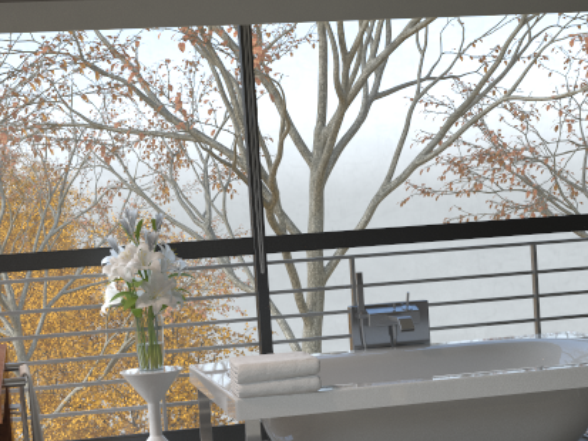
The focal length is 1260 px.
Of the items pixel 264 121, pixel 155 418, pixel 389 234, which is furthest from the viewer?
pixel 264 121

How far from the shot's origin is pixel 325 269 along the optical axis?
20.6m

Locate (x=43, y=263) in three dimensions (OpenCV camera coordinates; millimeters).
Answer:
(-1275, 222, 6401)

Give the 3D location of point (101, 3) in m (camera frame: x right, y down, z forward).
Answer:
(-0.97, -1.09, 6.45)

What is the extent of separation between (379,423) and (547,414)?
0.72 metres

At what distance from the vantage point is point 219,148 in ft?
65.2

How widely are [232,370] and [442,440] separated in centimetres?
94

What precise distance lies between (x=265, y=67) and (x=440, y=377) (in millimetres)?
11396

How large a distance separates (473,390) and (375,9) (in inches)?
102

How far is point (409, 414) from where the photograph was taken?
5.04 meters

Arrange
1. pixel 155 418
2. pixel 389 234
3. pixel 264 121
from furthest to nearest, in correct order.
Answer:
pixel 264 121 > pixel 389 234 > pixel 155 418

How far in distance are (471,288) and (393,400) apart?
3.78m

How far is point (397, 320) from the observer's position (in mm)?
6000

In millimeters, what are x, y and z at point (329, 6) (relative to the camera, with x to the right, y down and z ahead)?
(185, -1117, 6698)

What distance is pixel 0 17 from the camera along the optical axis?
6.33 meters

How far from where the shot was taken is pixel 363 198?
836cm

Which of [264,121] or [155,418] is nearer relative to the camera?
[155,418]

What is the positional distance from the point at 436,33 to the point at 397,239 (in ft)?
8.21

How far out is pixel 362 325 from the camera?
6.16 m

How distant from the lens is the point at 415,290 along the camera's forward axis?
8340 millimetres

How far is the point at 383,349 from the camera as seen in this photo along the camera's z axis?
6.09 m

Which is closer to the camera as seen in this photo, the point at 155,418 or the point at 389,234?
the point at 155,418
